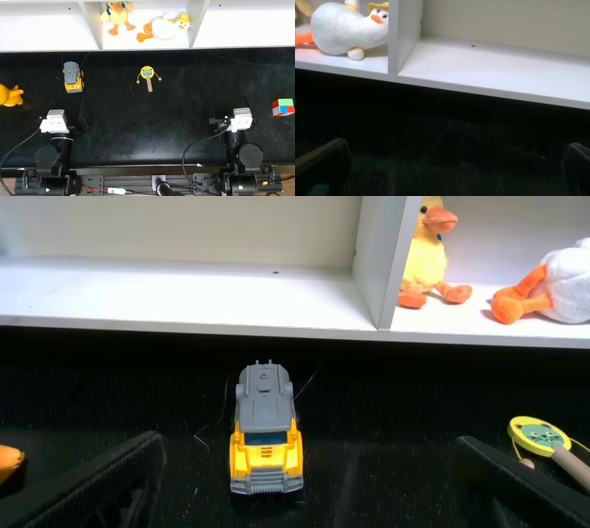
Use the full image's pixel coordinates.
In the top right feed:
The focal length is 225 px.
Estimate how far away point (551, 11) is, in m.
0.455
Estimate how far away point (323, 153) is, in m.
0.080
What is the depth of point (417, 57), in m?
0.375
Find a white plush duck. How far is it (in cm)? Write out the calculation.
Location: (349, 29)
Endpoints: (328, 54), (335, 3)
Size in the image = √((335 - 328)² + (54 - 3)²) = 51 px
Actual size ≈ 7.4 cm
Distance from the camera = focal length · actual size / size in the image = 225 · 7.4 / 51 = 32.6 cm
